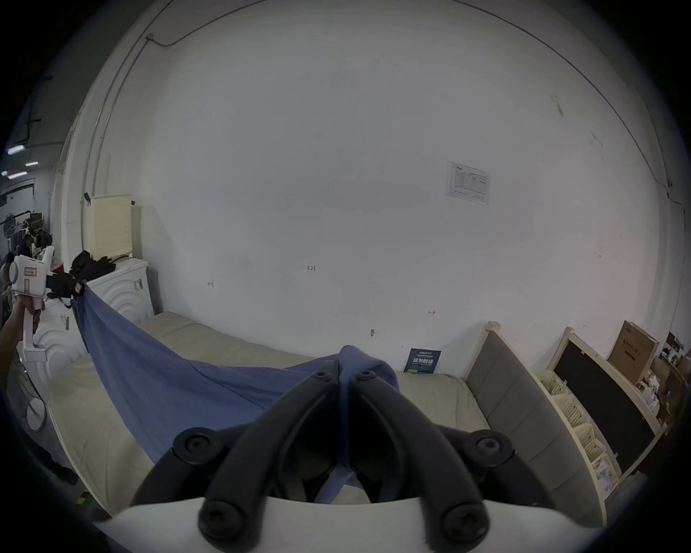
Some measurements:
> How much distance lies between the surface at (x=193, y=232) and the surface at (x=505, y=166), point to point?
About 1.762 m.
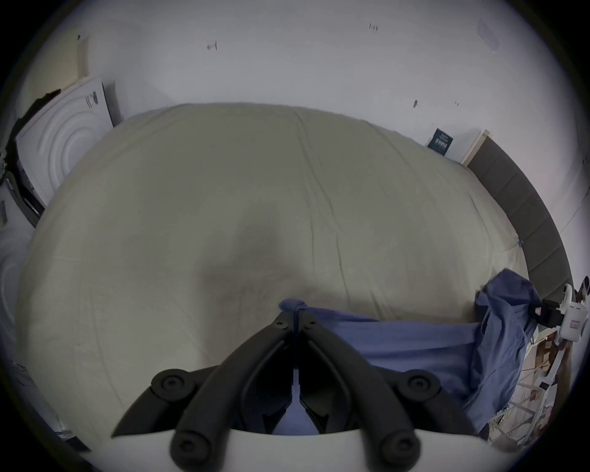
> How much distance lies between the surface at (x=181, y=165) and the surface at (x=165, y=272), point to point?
About 0.226 m.
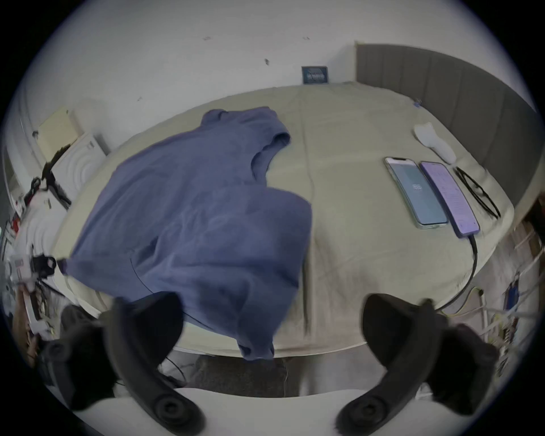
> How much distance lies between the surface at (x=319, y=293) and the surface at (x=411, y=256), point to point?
About 0.113 m.
